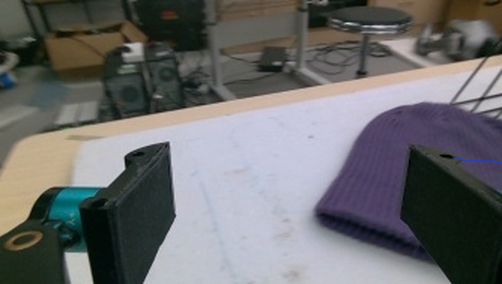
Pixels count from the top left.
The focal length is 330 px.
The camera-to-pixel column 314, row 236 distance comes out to 27.4 cm.
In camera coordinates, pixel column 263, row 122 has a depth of 43.9 cm.
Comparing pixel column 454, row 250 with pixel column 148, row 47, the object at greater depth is pixel column 148, row 47.
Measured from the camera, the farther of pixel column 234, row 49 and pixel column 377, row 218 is pixel column 234, row 49.
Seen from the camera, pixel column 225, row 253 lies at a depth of 26.4 cm.
